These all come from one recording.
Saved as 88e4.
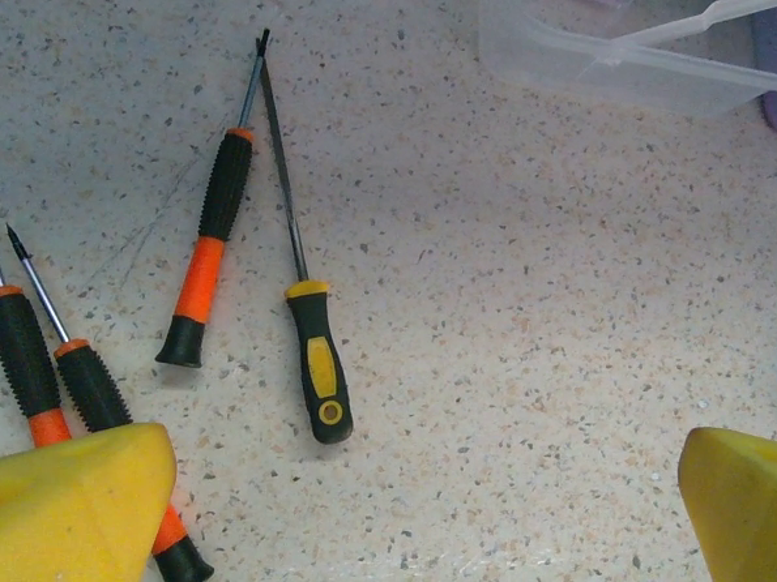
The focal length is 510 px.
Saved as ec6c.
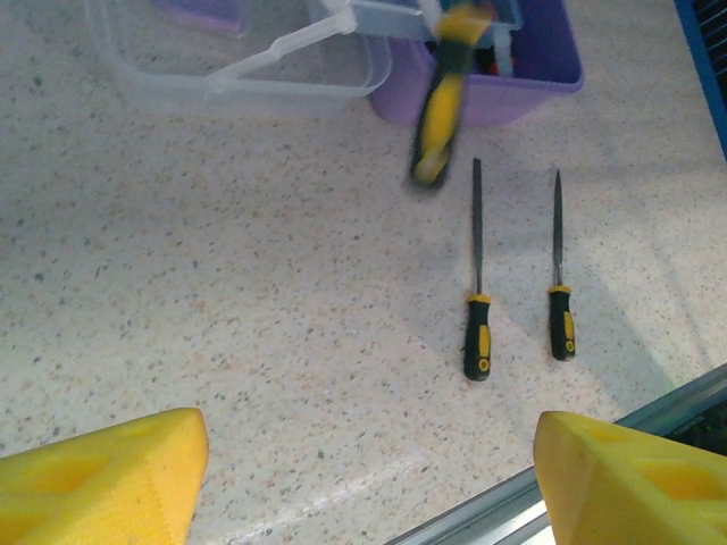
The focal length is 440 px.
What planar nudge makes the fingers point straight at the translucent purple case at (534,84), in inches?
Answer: right 4.4 inches / up 2.0 inches
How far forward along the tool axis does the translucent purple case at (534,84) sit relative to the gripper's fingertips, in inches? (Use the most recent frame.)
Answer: 10.2 inches
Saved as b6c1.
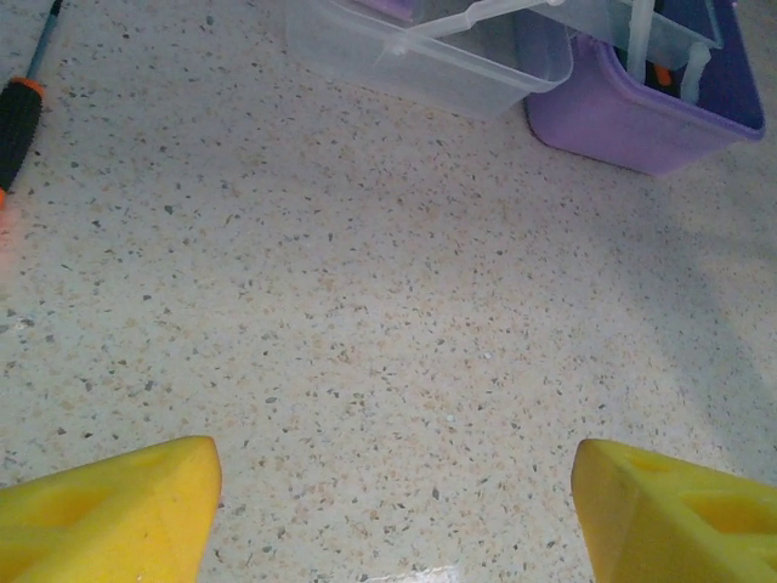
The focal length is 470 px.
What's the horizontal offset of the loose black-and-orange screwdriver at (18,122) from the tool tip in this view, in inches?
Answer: left 5.6 inches
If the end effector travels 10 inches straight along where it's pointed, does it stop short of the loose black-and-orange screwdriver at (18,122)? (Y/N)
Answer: N
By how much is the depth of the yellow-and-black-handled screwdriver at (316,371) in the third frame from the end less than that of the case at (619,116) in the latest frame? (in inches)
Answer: 3.8 inches
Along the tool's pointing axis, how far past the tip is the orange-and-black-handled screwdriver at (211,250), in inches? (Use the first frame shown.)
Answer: 4.1 inches
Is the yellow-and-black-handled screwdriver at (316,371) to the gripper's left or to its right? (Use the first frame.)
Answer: left
